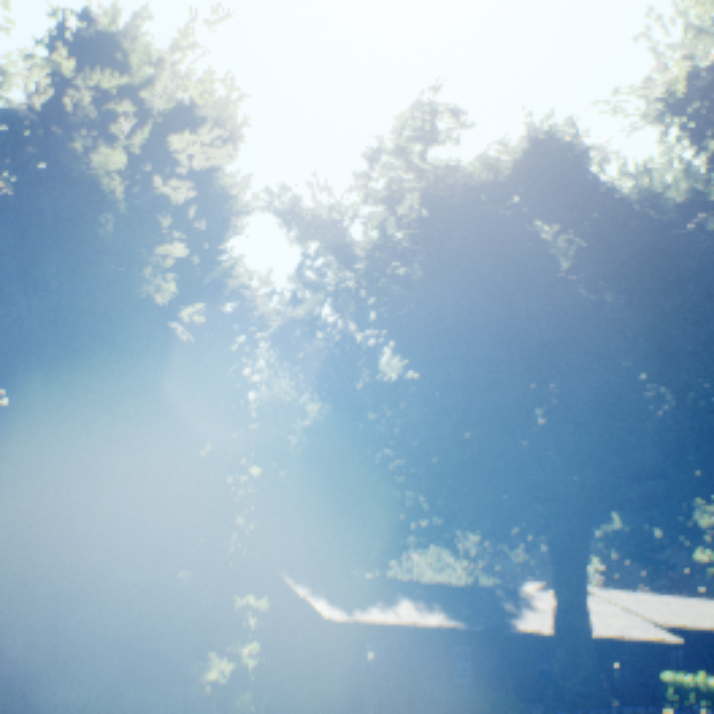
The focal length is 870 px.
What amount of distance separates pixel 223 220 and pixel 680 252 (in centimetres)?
1823

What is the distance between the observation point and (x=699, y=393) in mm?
39305

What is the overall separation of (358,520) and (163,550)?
45.7 feet

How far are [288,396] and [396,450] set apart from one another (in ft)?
92.4

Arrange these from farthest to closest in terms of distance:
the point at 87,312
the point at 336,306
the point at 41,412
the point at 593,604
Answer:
1. the point at 593,604
2. the point at 336,306
3. the point at 87,312
4. the point at 41,412

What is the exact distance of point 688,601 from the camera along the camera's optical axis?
70859 millimetres

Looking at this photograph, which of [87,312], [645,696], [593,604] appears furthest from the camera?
[593,604]

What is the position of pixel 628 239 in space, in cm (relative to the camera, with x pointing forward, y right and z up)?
(3531, 1064, 489)

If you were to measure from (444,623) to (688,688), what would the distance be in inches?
688

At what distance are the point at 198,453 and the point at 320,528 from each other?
116ft

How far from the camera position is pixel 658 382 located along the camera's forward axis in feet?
120

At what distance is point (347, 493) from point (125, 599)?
57.6 feet

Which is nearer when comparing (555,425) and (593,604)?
(555,425)

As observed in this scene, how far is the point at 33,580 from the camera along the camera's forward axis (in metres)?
23.3

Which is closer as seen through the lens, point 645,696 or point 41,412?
point 41,412

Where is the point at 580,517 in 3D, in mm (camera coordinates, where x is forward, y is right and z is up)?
(42340, 10097, -7178)

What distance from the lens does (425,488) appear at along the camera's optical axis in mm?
42036

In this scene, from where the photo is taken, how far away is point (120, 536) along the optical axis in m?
25.3

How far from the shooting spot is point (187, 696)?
21113 mm

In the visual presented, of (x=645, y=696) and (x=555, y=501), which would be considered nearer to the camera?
(x=555, y=501)

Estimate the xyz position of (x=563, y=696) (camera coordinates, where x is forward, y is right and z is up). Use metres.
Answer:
(40.45, 8.73, -14.47)

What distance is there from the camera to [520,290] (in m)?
41.9

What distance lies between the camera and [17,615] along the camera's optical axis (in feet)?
77.8
